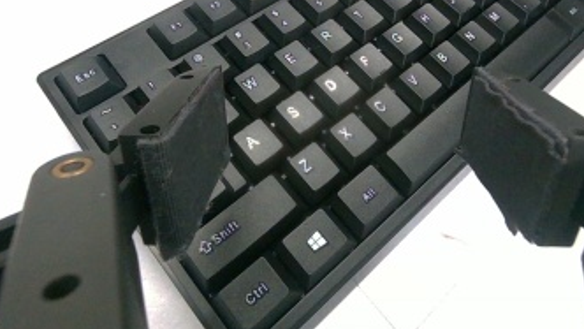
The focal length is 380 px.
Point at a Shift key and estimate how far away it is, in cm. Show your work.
Pixel: (231, 240)
Opposite edges: (192, 274), (286, 191)
Apparent size = √((286 − 192)² + (274 − 191)²) = 125 px
Actual size ≈ 3.8 cm
Distance = focal length × actual size / apparent size = 380 × 3.8 / 125 = 11.6 cm
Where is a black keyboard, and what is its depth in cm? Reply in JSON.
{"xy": [347, 32], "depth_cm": 16.4}
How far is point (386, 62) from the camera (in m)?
0.154
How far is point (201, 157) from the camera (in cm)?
9.3
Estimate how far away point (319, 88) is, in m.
0.145
